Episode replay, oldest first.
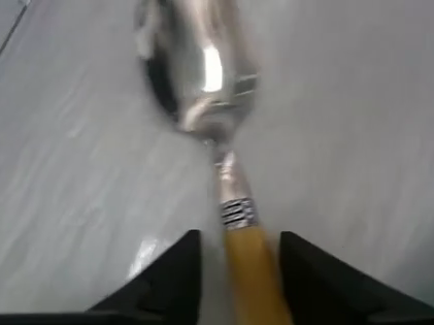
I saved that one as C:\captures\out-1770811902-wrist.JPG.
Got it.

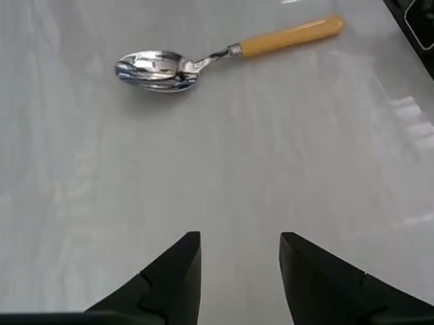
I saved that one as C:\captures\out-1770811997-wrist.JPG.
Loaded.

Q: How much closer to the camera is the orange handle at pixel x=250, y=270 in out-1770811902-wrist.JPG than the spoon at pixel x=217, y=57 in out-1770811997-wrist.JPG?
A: 0.162 meters
